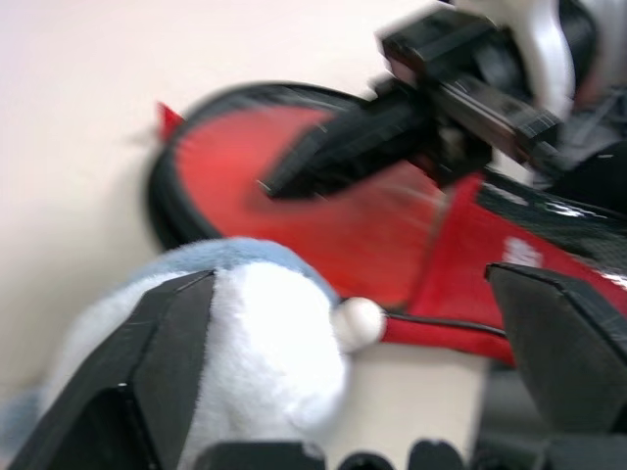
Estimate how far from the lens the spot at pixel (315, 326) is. 11.6 centimeters
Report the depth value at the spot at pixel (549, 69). 12.9 centimeters
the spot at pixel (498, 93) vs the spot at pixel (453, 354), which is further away the spot at pixel (453, 354)
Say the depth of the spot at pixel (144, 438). 6.1 centimeters
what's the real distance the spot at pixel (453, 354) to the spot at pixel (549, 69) 10.8 centimeters
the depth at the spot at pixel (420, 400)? 13.3 centimeters
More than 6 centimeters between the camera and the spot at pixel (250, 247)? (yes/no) yes
